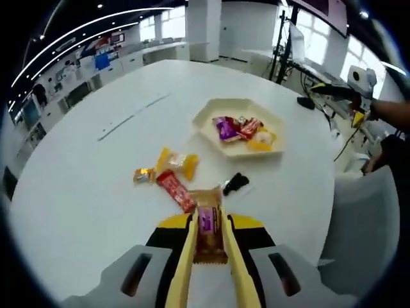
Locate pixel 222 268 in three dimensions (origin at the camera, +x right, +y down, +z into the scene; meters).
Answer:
(0.018, 0.157, 0.143)

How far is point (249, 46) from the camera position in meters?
3.181

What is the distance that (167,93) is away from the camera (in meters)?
0.436

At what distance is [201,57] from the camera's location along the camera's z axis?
10.949 ft

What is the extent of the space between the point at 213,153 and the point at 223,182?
65mm

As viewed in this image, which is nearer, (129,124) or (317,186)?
(317,186)

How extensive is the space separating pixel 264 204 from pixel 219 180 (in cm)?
8.9

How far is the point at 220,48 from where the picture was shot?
3.650 metres

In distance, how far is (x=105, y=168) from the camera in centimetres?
23.5

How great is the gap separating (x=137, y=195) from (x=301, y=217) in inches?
11.59

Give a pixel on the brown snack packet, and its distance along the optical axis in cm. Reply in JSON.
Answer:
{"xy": [208, 224], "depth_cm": 10.2}

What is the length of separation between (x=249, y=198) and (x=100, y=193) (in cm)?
28.6

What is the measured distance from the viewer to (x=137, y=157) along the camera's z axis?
10.14 inches

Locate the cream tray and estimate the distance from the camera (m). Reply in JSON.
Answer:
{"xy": [272, 151], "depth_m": 0.235}

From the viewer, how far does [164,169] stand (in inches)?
8.83

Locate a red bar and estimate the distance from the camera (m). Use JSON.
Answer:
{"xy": [176, 191], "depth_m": 0.202}

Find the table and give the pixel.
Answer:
[83, 173]

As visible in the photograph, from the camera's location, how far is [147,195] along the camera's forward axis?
0.208m

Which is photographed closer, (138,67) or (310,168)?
(310,168)

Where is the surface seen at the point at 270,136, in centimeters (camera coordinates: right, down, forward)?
(13.3, -4.4, 27.3)

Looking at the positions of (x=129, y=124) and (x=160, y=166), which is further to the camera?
(x=129, y=124)
